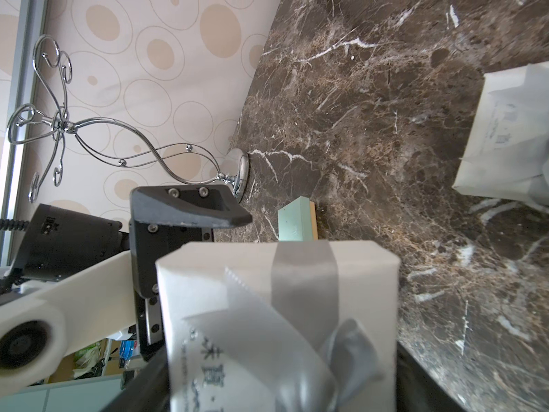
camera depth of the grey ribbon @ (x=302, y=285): 0.063 m
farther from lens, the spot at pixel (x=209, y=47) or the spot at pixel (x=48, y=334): The spot at pixel (x=209, y=47)
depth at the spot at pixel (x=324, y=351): 0.062 m
